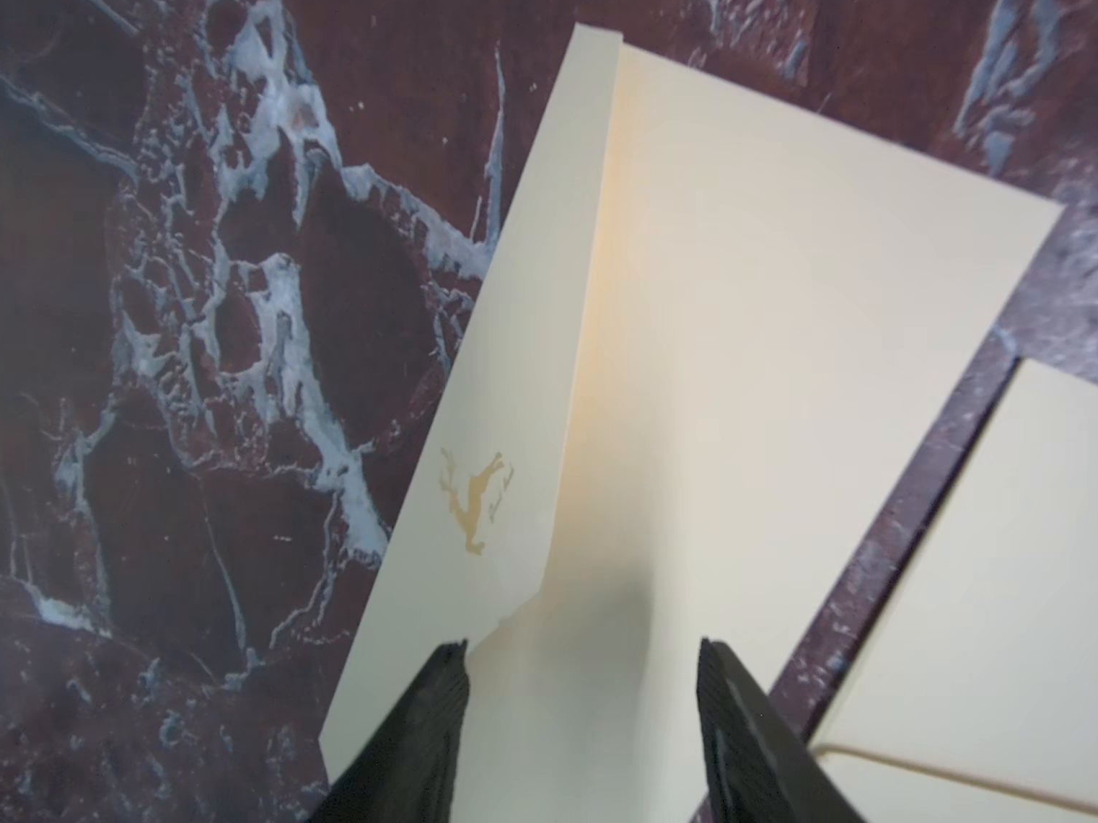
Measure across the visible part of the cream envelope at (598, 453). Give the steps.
Physical size ≈ 10.9 cm
Edges: (444, 393), (851, 552)
Size in the image = √((851 − 444)² + (552 − 393)²) = 437 px
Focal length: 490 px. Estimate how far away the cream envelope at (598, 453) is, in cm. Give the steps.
Depth = focal length × physical size / size in the image = 490 × 10.9 / 437 = 12.2 cm
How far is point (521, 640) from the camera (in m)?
0.141
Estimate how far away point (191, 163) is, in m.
0.159
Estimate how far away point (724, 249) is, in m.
0.114
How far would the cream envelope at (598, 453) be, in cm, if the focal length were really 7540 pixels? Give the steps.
Depth = focal length × physical size / size in the image = 7540 × 10.9 / 437 = 188.1 cm
